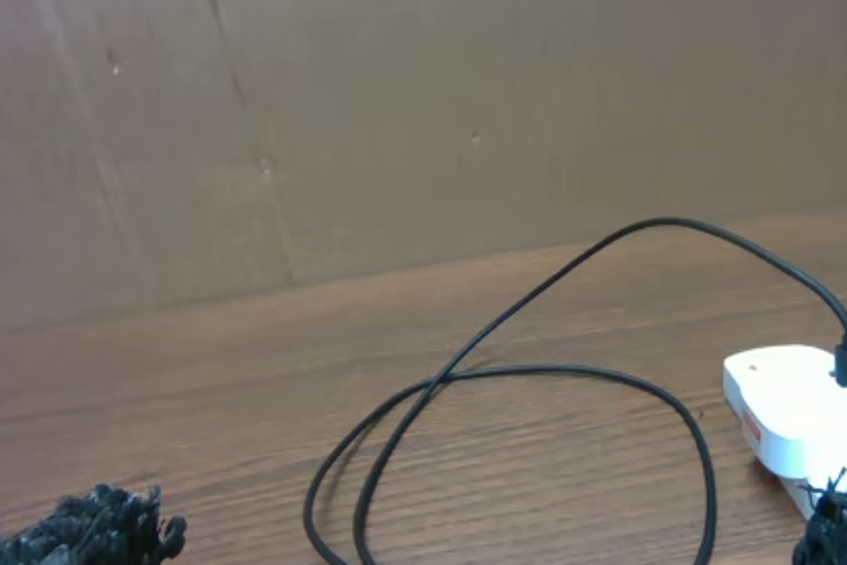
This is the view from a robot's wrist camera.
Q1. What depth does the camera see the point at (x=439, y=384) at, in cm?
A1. 47.5

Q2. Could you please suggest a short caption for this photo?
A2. Looped cable on a wooden surface

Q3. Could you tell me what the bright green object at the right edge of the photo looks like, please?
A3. The object at the right edge is actually white rather than green, and it has rounded corners and a small reddish mark on its side.

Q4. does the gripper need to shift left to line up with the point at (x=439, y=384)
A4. yes

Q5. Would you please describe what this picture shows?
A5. A black cable curls across a brown wood-grain surface beside a white device with rounded corners, with a scuffed brownish wall behind and dark, rough-textured gripper tips at the lower corners.

